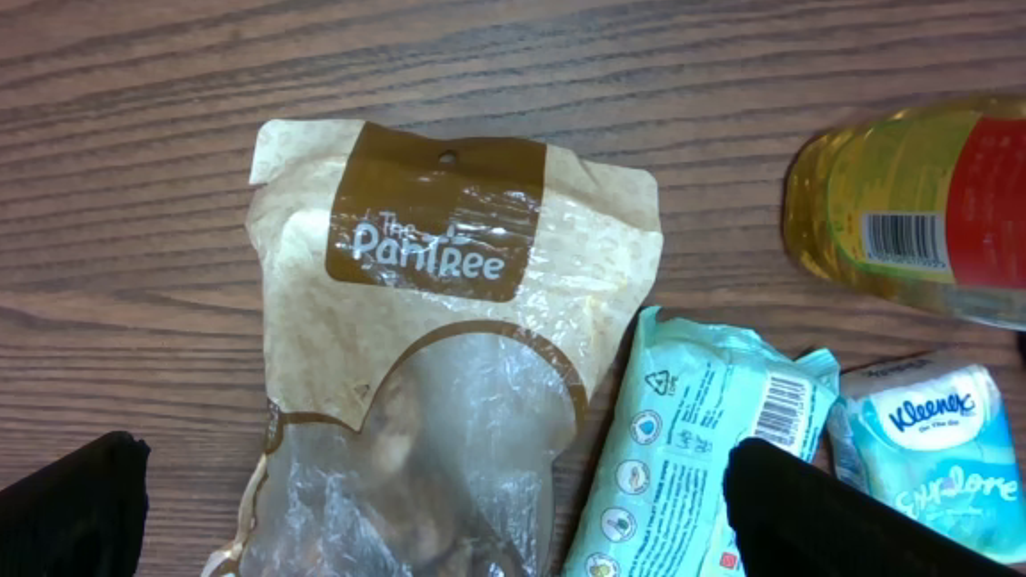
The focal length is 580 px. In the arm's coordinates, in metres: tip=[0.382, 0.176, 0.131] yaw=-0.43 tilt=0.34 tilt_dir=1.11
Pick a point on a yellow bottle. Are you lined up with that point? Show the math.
Yellow bottle: pixel (911, 203)
Spot straight below the gripper: (448, 324)
Offset right in the picture ≈ 0.131 m
Offset up in the picture ≈ 0.045 m
Picture right, in the arm's axes = (cos(yaw), sin(yaw)) = (cos(-0.43), sin(-0.43)) = (0.909, -0.417)
Picture up, in the arm's axes = (-sin(yaw), cos(yaw)) = (0.417, 0.909)
Move = offset right * picture right + offset up * picture up = 0.131 * (0.909, -0.417) + 0.045 * (0.417, 0.909) = (0.138, -0.014) m
Target = tip + move = (0.382, 0.176) + (0.138, -0.014) = (0.520, 0.162) m
Distance to move = sqrt(0.138^2 + (-0.014)^2) = 0.139 m
Lined up (within 0.02 m)? 0.139 >= 0.02, so no
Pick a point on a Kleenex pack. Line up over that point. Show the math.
Kleenex pack: pixel (928, 444)
Spot straight below the gripper: (448, 324)
Offset right in the picture ≈ 0.171 m
Offset up in the picture ≈ -0.040 m
Picture right, in the arm's axes = (cos(yaw), sin(yaw)) = (cos(-0.43), sin(-0.43)) = (0.909, -0.417)
Picture up, in the arm's axes = (-sin(yaw), cos(yaw)) = (0.417, 0.909)
Move = offset right * picture right + offset up * picture up = 0.171 * (0.909, -0.417) + (-0.040) * (0.417, 0.909) = (0.139, -0.108) m
Target = tip + move = (0.382, 0.176) + (0.139, -0.108) = (0.521, 0.068) m
Distance to move = sqrt(0.139^2 + (-0.108)^2) = 0.176 m
Already lined up (within 0.02 m)? 0.176 >= 0.02, so no
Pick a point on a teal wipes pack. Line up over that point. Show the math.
Teal wipes pack: pixel (697, 453)
Spot straight below the gripper: (448, 324)
Offset right in the picture ≈ 0.092 m
Offset up in the picture ≈ -0.048 m
Picture right, in the arm's axes = (cos(yaw), sin(yaw)) = (cos(-0.43), sin(-0.43)) = (0.909, -0.417)
Picture up, in the arm's axes = (-sin(yaw), cos(yaw)) = (0.417, 0.909)
Move = offset right * picture right + offset up * picture up = 0.092 * (0.909, -0.417) + (-0.048) * (0.417, 0.909) = (0.064, -0.082) m
Target = tip + move = (0.382, 0.176) + (0.064, -0.082) = (0.446, 0.094) m
Distance to move = sqrt(0.064^2 + (-0.082)^2) = 0.104 m
Already lined up (within 0.02 m)? 0.104 >= 0.02, so no
